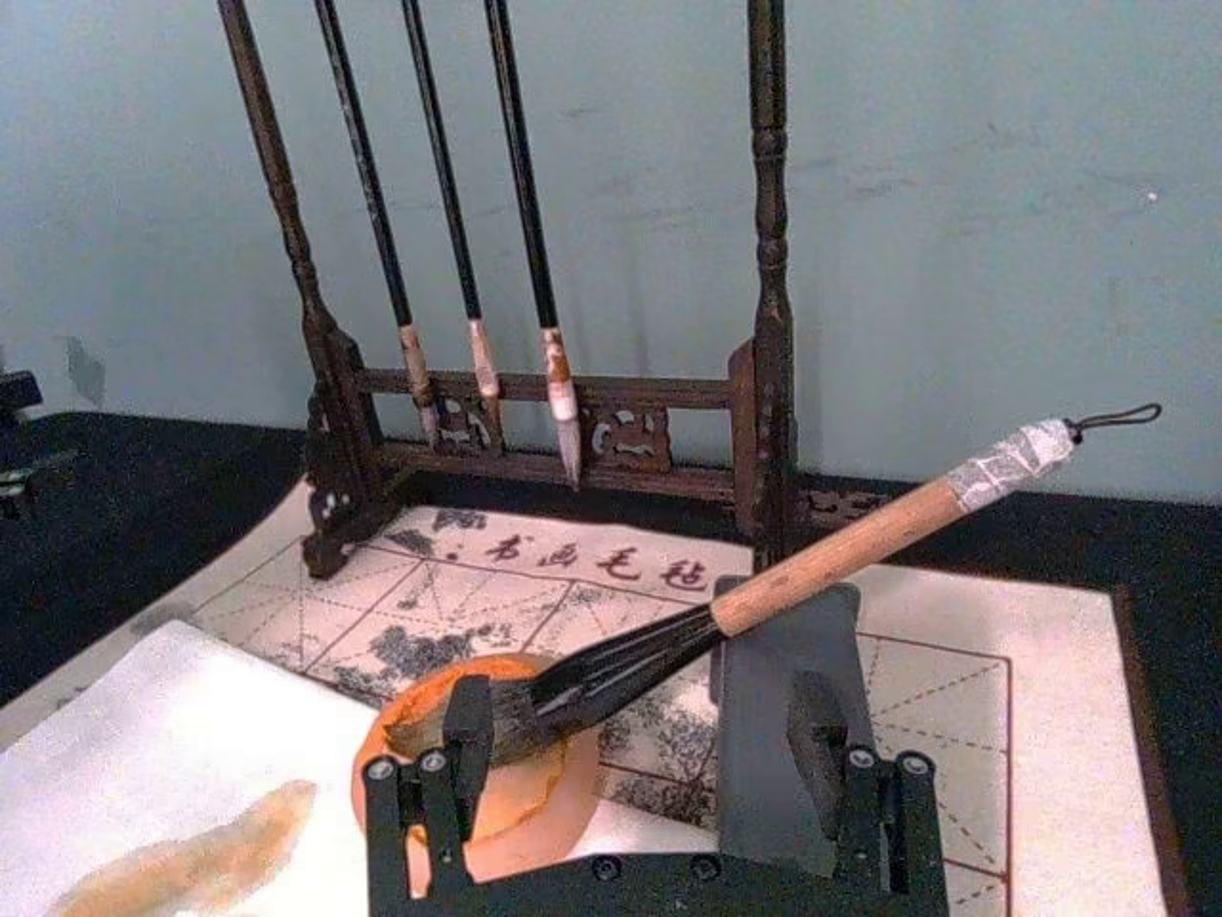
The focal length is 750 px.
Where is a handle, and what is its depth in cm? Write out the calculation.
Location: (1041, 447)
Opposite edges: (716, 623), (1070, 430)
Size in pixels = sqrt((1070 - 716)^2 + (623 - 430)^2) = 403 px
Real size ≈ 11.6 cm
Depth = focal length * real size / size in pixels = 750 * 11.6 / 403 = 21.6 cm
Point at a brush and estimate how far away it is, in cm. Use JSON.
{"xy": [587, 686], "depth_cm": 25.8}
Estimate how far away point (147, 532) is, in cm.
52.6
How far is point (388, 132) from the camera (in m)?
0.49
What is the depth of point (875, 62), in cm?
35.8
